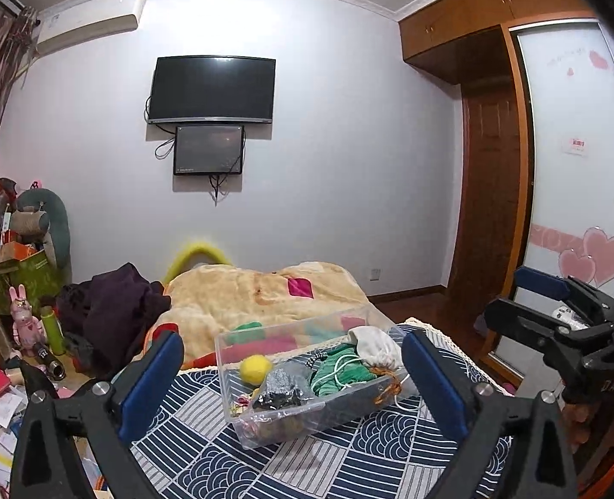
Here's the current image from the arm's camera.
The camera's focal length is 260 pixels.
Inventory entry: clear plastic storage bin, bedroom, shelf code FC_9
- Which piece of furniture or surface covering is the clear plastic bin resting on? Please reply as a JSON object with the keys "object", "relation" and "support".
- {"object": "clear plastic bin", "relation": "on", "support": "blue and white patterned cloth"}
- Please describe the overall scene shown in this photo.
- The photo shows a room in a home with pale walls, two dark screens mounted one above the other, and an air conditioner high on the wall. In the foreground, a clear container of assorted items sits on patterned fabric, with a beige blanket behind it and various belongings piled on the left. Black and blue gripper arms extend into the view from the lower edges and the right side.
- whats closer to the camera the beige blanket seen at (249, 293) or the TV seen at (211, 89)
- The beige blanket.
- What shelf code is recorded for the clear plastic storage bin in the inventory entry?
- The recorded shelf code is FC_9.
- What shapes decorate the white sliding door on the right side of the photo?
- Pink hearts
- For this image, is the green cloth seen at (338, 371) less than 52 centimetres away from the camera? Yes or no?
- Yes.
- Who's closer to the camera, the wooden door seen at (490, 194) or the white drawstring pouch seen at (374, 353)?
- The white drawstring pouch.
